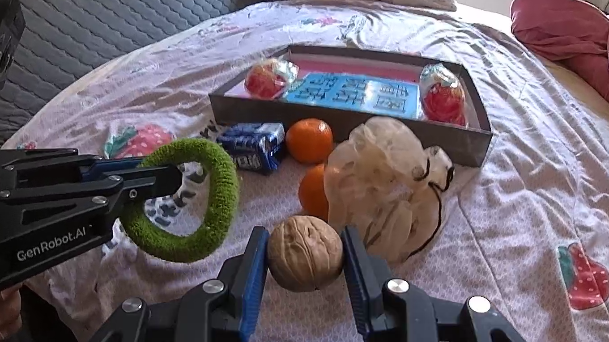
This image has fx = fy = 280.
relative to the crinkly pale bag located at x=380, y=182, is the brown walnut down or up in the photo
down
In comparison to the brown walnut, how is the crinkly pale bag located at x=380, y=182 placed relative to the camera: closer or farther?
farther
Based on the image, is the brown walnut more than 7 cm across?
nope
